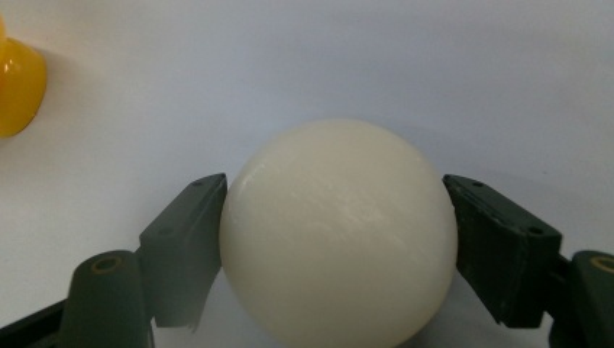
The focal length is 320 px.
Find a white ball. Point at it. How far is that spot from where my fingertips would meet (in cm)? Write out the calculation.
Where the fingertips would meet: at (331, 192), depth: about 11.2 cm
White ball: at (338, 242), depth: about 7.3 cm
Forward = object depth - fingertip depth = 7.3 - 11.2 = -3.9 cm
Right of the fingertips: about -0.1 cm
Down from the fingertips: about 1.0 cm
Straight-line distance = sqrt(forward^2 + right^2 + down^2) = sqrt((-3.9)^2 + (-0.1)^2 + 1.0^2) = 4.0 cm
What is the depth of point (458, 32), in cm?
13.9
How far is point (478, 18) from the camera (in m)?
0.140
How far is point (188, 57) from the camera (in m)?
0.154
